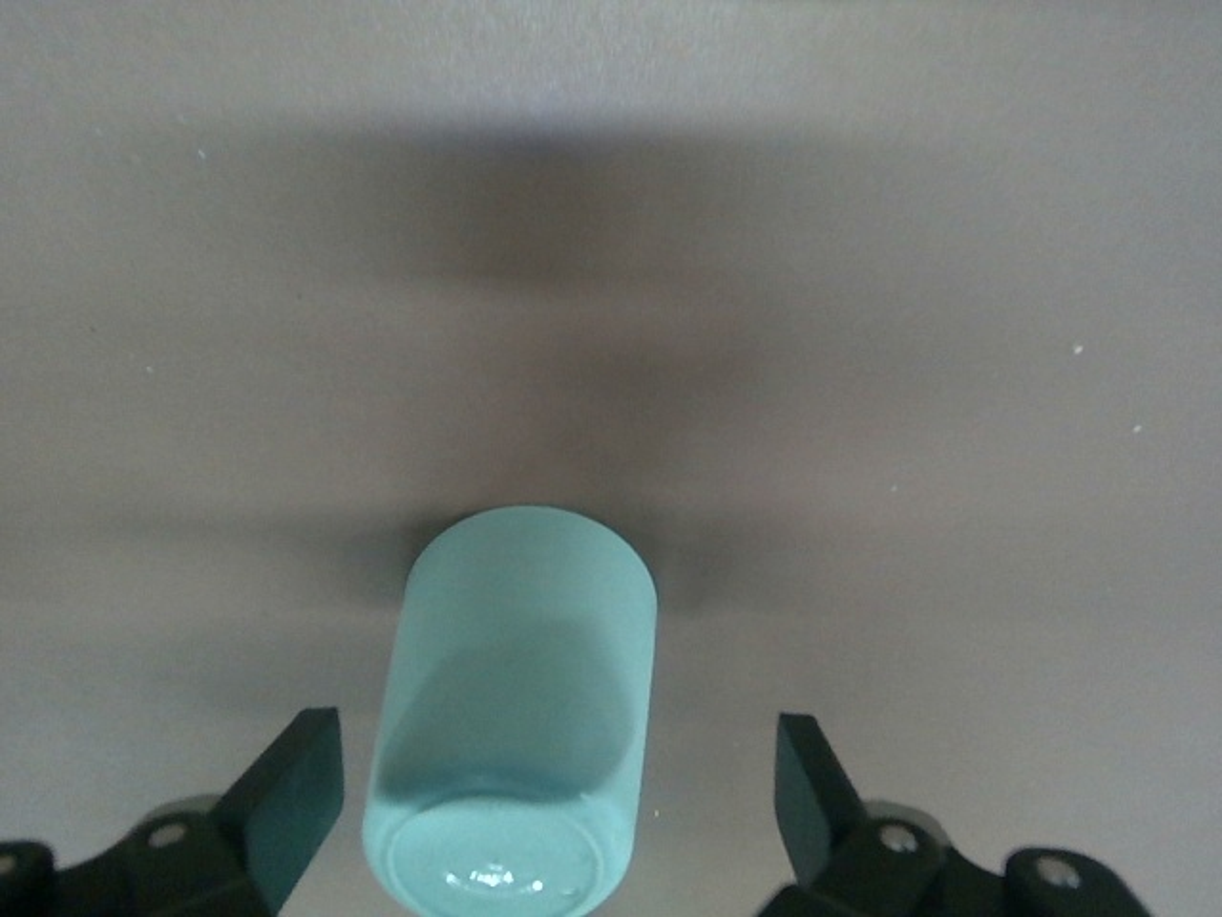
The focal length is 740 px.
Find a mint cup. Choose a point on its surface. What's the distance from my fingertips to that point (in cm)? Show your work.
Where the fingertips would meet: at (567, 730), depth ≈ 16.4 cm
Mint cup: at (503, 801), depth ≈ 13.6 cm
Ahead = object depth - fingertip depth = 13.6 - 16.4 = -2.8 cm
Right of the fingertips ≈ -1.0 cm
Down from the fingertips ≈ 0.3 cm
Distance = √(ahead² + right² + down²) = √((-2.8)² + (-1.0)² + 0.3²) = 3.0 cm
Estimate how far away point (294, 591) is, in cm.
21.5
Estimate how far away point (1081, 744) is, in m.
0.250
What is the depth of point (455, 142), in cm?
16.2
